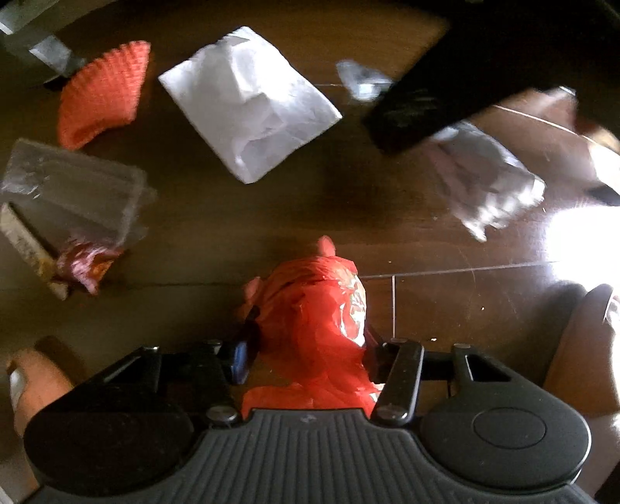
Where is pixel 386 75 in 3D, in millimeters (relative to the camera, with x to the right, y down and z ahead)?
(60, -140, 185)

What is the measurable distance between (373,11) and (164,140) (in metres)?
0.206

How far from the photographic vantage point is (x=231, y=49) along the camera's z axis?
0.166 m

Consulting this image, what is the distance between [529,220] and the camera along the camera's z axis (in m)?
0.196

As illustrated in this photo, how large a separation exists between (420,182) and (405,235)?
0.131 feet

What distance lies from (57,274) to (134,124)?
0.133 m

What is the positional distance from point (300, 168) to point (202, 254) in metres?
0.087

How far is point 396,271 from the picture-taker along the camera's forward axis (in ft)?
0.632

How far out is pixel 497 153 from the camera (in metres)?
0.138

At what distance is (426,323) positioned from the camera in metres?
0.195

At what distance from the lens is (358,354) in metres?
0.110

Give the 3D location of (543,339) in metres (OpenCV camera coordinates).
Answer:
(0.226, 0.078, 0.203)

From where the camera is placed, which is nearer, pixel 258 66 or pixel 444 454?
pixel 444 454

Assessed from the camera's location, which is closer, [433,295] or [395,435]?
[395,435]

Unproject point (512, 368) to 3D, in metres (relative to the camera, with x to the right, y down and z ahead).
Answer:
(0.187, 0.100, 0.202)

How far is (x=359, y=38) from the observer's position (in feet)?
0.598

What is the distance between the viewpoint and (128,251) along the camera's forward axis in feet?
0.606

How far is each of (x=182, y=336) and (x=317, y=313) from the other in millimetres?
125

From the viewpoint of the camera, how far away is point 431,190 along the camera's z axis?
19.1cm

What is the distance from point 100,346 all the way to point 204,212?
144mm

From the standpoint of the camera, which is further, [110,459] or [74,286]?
[74,286]
